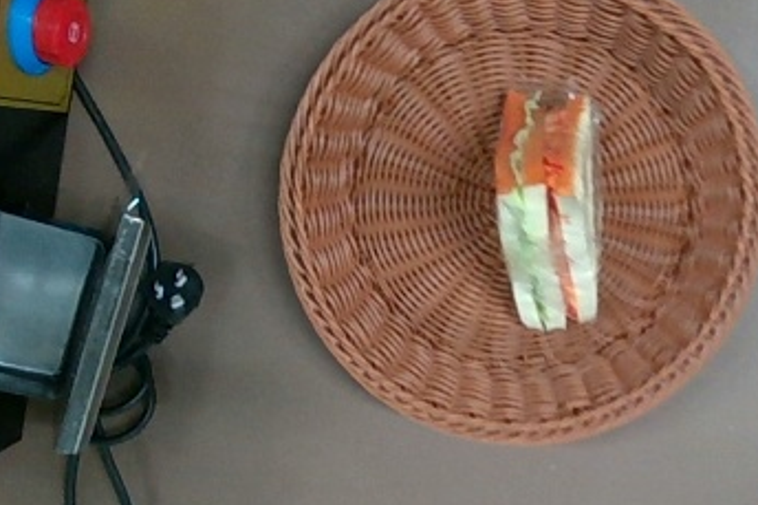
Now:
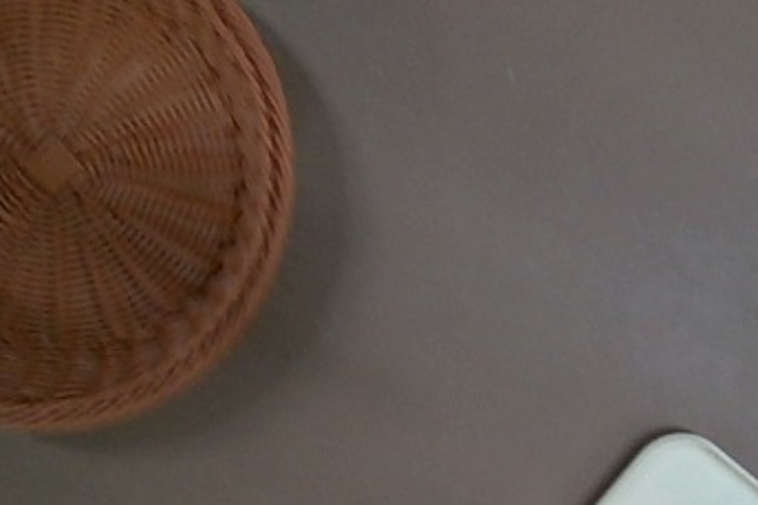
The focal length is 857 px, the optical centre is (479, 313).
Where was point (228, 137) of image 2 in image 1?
[664, 123]
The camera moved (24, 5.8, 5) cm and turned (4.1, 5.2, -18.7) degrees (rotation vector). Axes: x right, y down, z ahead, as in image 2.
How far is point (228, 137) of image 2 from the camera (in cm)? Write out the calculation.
Same point in image 1: (664, 123)
Lens distortion: small
Corrected for the turn = (664, 123) rotated by (-4.1, -5.2, 18.7) degrees = (623, 243)
Disparity in x = 623 − 228 = 395 px
Pixels from centre = 623 − 479 = 144 px
Depth = (focal length × move right − pixels from centre × move ahead) / disparity = (857 × 24 − 144 × 5) / 395 = (20568 − 720) / 395 = 19848 / 395 = 50.2 cm
